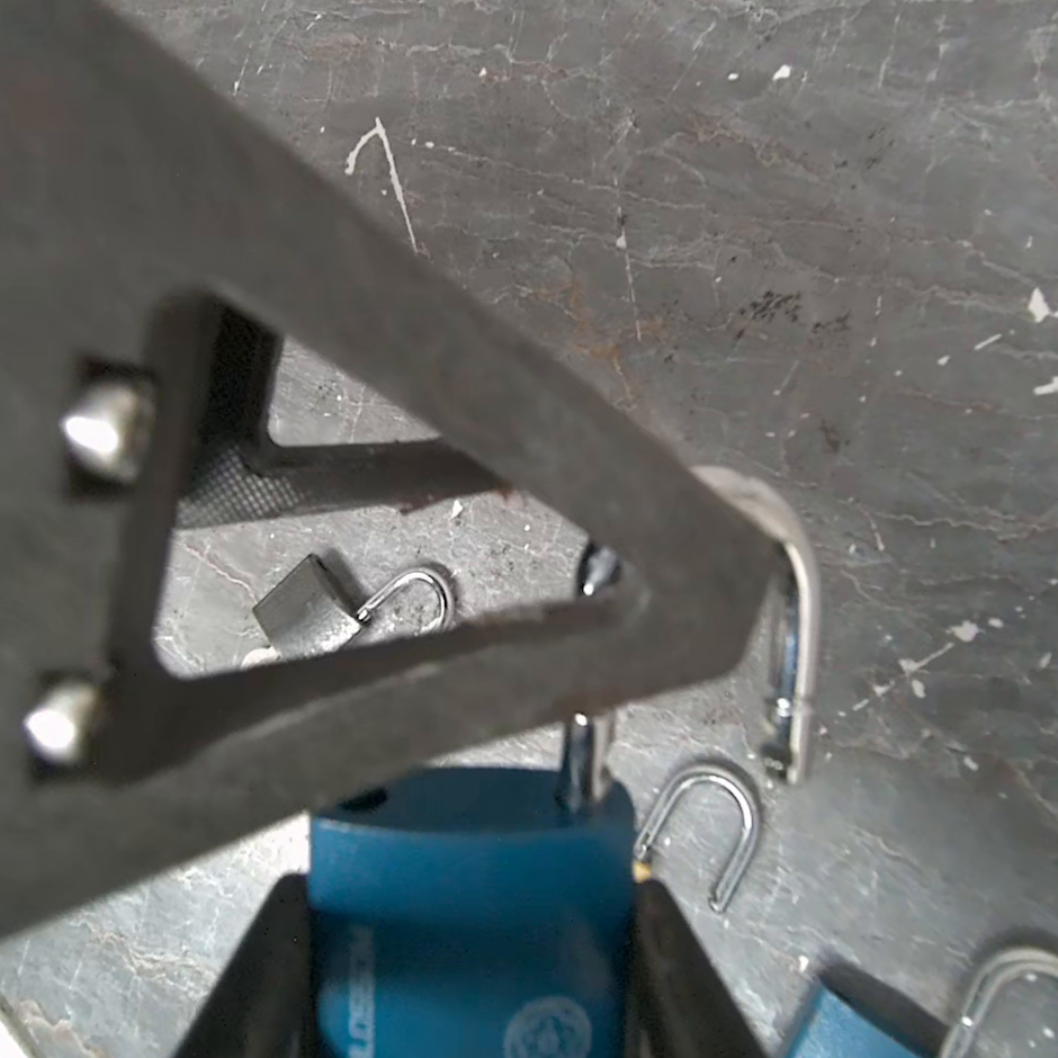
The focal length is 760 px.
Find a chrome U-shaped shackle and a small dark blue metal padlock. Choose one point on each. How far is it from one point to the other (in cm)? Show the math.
Chrome U-shaped shackle: at (1022, 961), depth ≈ 19.2 cm
Small dark blue metal padlock: at (474, 867), depth ≈ 8.0 cm
Offset across the image ≈ 16.1 cm
Depth offset = 19.2 - 8.0 = 11.2 cm
Distance = sqrt(offset across the image^2 + depth offset^2) = sqrt(16.1^2 + 11.2^2) = 19.6 cm
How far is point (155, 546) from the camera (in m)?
0.06
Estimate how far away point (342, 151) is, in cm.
31.2
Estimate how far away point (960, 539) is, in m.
0.22
